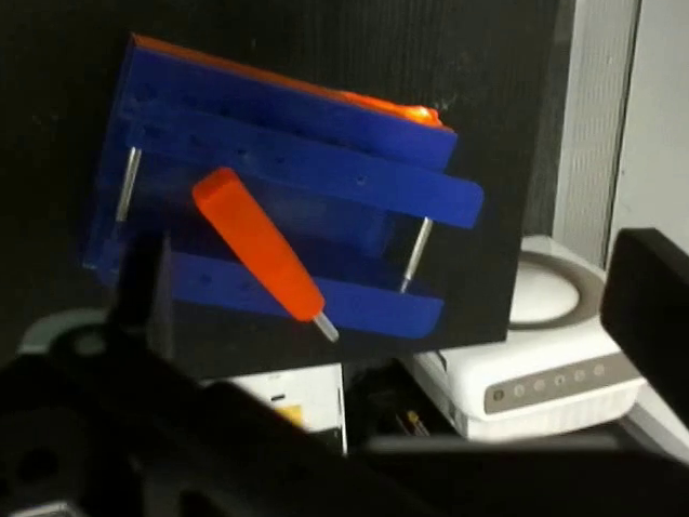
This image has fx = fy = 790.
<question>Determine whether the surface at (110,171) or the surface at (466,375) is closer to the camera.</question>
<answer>the surface at (110,171)</answer>
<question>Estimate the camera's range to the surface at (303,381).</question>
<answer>1.24 m</answer>
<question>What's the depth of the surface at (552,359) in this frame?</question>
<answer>1.40 m</answer>
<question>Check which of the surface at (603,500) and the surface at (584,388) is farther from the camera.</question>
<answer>the surface at (584,388)</answer>
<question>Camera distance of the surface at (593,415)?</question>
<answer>1.49 m</answer>
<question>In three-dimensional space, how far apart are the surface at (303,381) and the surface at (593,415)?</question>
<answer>0.57 m</answer>
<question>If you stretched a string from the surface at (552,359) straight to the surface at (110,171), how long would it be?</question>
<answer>1.12 m</answer>
